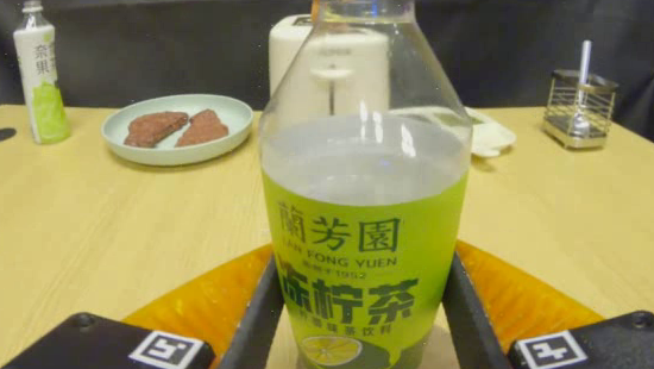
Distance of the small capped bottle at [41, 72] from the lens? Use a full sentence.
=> In this image, the depth of the small capped bottle at [41, 72] is roughly 35.1 centimeters.
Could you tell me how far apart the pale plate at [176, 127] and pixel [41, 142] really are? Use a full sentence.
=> The straight-line distance between the pale plate at [176, 127] and pixel [41, 142] is 19.6 centimeters.
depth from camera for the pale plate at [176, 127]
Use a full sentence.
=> The pale plate at [176, 127] appears at a camera distance of 45.8 centimeters.
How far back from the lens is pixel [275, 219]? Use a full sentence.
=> The camera sees pixel [275, 219] at a depth of 10.9 centimeters.
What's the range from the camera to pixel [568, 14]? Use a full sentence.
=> The camera is separated from pixel [568, 14] by 57.6 centimeters.
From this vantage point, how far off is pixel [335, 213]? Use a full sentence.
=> Pixel [335, 213] lies at roughly 9.4 centimeters from the camera.
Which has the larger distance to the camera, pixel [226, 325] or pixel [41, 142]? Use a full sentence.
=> Given pixel [226, 325] and pixel [41, 142], the farther one from the lens is pixel [41, 142].
